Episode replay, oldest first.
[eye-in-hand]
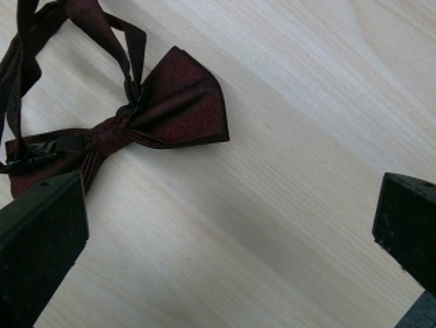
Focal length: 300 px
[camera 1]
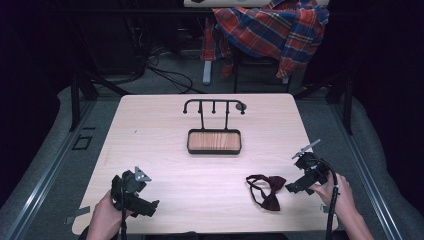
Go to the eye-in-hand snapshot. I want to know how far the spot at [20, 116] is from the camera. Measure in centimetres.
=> 16.4 cm
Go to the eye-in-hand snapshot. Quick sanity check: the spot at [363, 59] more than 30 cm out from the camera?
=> no
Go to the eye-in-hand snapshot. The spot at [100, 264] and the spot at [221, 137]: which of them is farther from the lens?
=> the spot at [100, 264]
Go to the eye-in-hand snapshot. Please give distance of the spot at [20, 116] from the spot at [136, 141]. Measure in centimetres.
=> 7.5 cm
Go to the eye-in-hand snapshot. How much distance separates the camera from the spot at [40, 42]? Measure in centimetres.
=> 16.1 cm
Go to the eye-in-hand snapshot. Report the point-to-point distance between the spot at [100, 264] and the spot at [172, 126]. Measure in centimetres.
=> 9.0 cm
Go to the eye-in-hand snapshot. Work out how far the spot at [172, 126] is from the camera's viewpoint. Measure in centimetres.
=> 14.6 cm
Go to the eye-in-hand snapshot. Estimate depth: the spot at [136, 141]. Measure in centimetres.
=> 14.8 cm
